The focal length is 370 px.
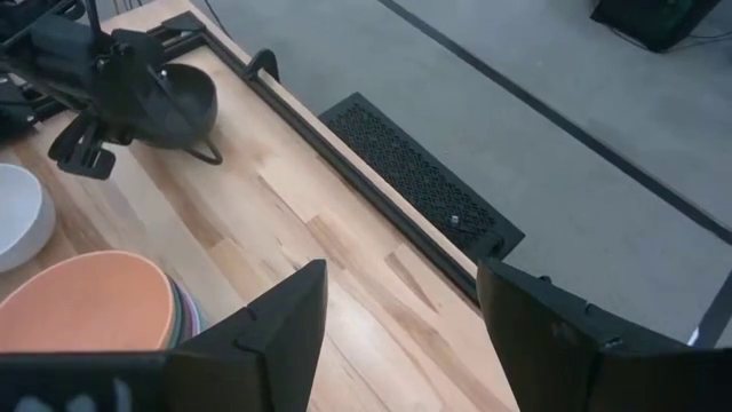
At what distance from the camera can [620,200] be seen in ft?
5.395

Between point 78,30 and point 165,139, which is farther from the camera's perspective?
point 165,139

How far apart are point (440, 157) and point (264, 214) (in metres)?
1.306

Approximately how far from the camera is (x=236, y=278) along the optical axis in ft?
1.647

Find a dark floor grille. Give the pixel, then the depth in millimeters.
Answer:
(412, 172), 941 millimeters

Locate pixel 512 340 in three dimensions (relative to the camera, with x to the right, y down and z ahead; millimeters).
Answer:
(34, 31, 86)

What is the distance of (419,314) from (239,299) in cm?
23.8

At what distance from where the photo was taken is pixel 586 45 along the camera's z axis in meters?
2.183

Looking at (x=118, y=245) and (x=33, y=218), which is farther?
(x=118, y=245)

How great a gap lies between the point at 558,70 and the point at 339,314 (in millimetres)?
2136

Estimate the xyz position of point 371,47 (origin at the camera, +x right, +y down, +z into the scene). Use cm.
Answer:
(2.6, -91.2, 210.1)

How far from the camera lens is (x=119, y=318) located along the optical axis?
36.3cm

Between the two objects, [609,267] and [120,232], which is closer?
[120,232]

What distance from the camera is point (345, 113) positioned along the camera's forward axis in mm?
1027

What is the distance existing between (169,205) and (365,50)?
5.895ft

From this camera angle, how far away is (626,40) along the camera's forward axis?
222.0cm

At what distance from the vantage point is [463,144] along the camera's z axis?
177.2cm

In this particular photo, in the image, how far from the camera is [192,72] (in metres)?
0.577
